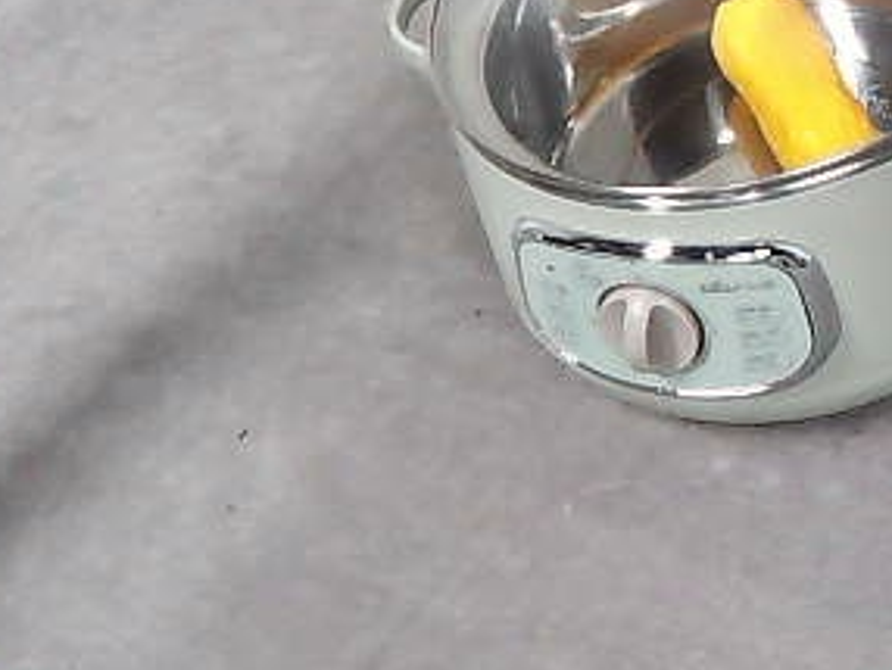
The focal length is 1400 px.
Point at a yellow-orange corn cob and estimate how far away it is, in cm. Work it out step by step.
Location: (790, 73)
Edges: (743, 99), (831, 52)
Apparent size = √((831 − 743)² + (99 − 52)²) = 100 px
Real size ≈ 3.8 cm
Depth = focal length × real size ÷ apparent size = 1400 × 3.8 ÷ 100 = 53.2 cm
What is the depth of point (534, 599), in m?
0.545
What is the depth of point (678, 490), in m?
0.555
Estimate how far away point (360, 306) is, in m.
0.661
